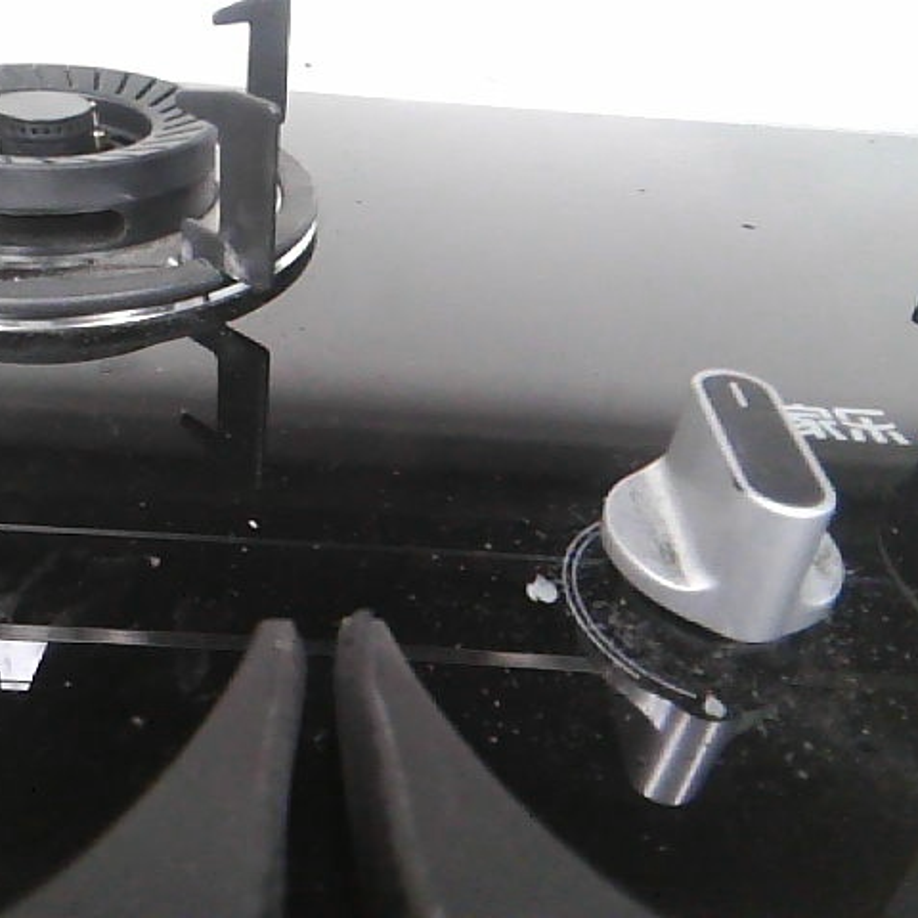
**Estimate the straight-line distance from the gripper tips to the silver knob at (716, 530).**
My estimate: 85 millimeters.

